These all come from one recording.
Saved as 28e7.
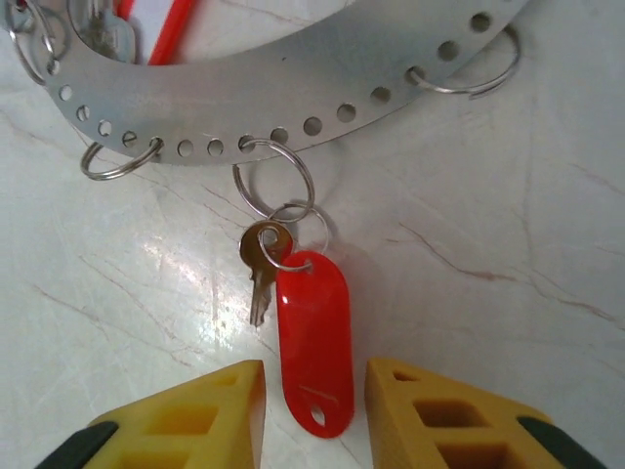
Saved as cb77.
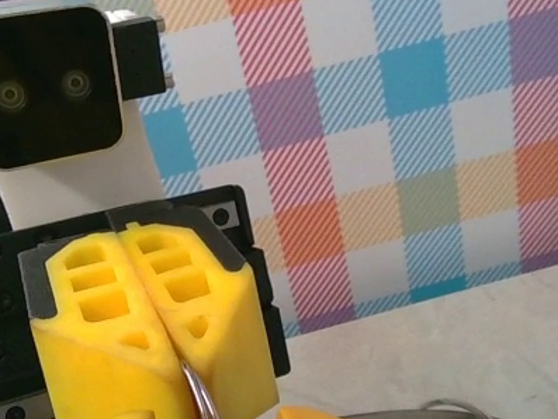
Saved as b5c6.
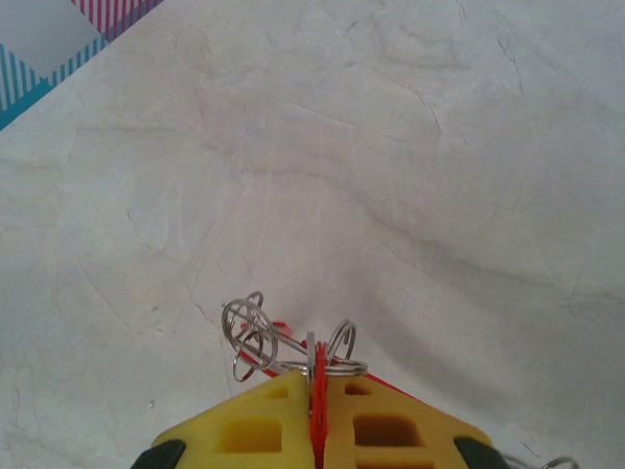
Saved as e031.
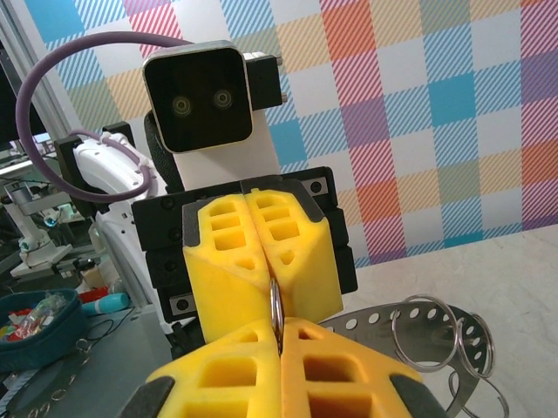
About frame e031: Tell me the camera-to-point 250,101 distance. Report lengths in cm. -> 15.5cm.
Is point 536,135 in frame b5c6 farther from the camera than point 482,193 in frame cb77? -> Nope.
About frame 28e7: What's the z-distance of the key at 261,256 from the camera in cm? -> 10.1cm.
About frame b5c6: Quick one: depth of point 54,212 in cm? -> 35.5cm.
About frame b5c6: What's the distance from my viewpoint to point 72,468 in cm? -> 24.5cm.
